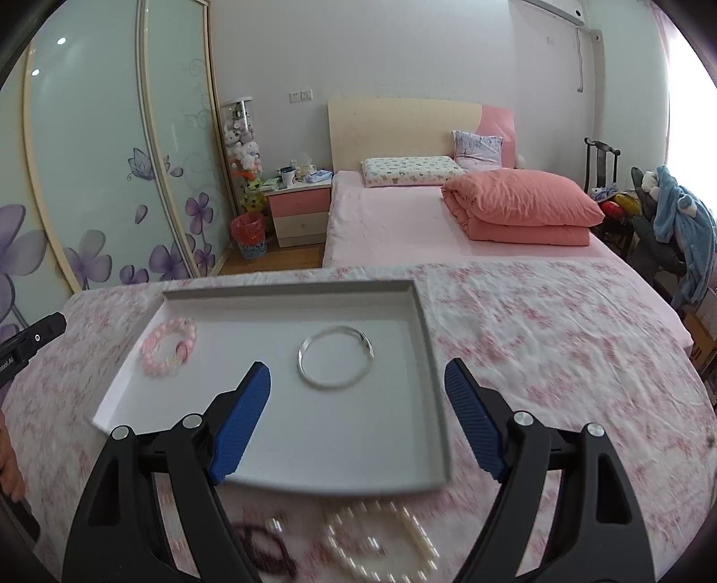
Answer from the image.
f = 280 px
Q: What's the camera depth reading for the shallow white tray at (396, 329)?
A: Looks like 0.277 meters.
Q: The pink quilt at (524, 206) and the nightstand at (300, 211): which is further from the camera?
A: The nightstand is further away.
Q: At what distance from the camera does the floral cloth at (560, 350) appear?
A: 0.230 meters, roughly.
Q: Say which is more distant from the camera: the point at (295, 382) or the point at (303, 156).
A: That's the point at (303, 156).
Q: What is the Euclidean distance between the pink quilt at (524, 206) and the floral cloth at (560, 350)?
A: roughly 0.907 meters
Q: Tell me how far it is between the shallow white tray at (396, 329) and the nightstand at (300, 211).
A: They're about 1.764 meters apart.
